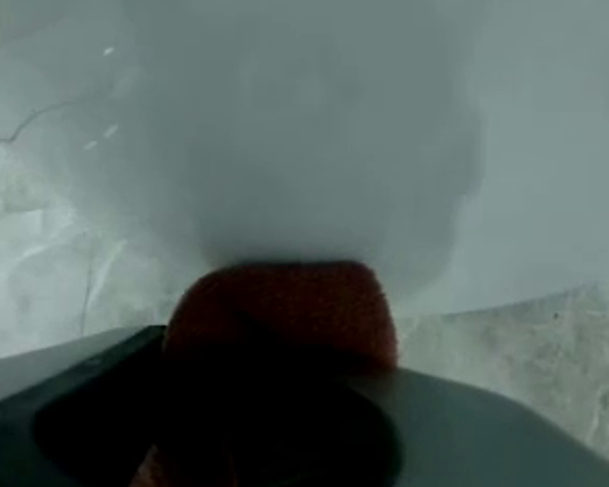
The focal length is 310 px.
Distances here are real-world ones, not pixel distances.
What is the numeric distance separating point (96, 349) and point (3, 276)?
0.357 metres

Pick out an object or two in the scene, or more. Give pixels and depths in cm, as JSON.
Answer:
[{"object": "red cloth", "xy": [278, 307], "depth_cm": 9.9}]

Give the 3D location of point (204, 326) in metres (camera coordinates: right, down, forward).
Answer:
(-0.030, 0.026, 0.094)

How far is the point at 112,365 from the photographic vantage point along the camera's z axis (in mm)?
71

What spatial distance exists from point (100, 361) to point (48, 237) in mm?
354

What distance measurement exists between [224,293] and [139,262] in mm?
262

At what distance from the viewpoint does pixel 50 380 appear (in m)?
0.055

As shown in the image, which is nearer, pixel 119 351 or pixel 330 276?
pixel 119 351

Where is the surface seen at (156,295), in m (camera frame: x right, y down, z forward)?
(-0.146, 0.058, 0.297)

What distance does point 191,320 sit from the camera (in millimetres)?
94

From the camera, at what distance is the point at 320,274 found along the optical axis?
0.100 metres

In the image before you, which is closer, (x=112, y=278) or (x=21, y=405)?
(x=21, y=405)

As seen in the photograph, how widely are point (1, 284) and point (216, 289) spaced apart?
373 mm

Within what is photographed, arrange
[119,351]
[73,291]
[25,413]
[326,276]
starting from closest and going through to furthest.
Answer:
[25,413]
[119,351]
[326,276]
[73,291]

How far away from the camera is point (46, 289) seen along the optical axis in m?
0.278

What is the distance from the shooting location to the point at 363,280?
0.103 meters

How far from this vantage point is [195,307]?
9.4 centimetres

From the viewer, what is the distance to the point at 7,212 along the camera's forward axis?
12.35 inches
